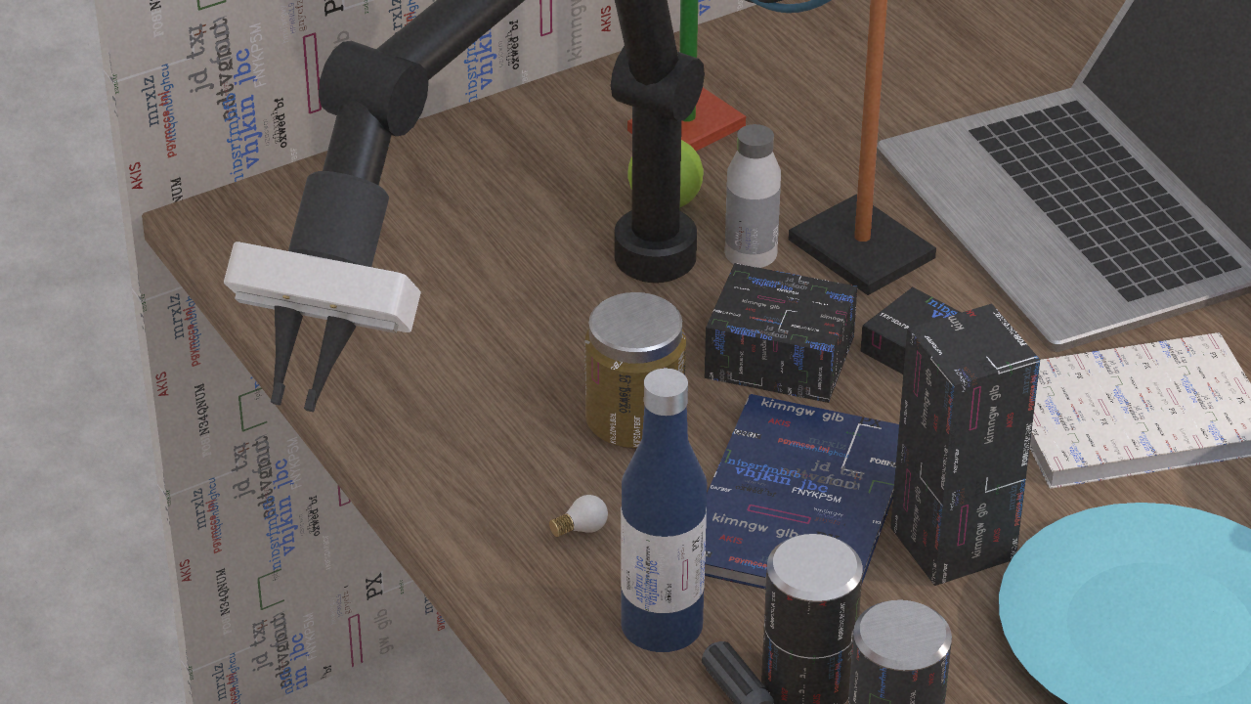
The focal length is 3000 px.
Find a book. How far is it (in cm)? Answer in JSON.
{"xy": [797, 485], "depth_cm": 228.5}
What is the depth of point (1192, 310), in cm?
246.5
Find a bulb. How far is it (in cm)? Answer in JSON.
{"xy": [582, 516], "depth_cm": 224.4}
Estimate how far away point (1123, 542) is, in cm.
224.2
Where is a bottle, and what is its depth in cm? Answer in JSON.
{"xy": [663, 524], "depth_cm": 208.5}
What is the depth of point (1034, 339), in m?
2.439
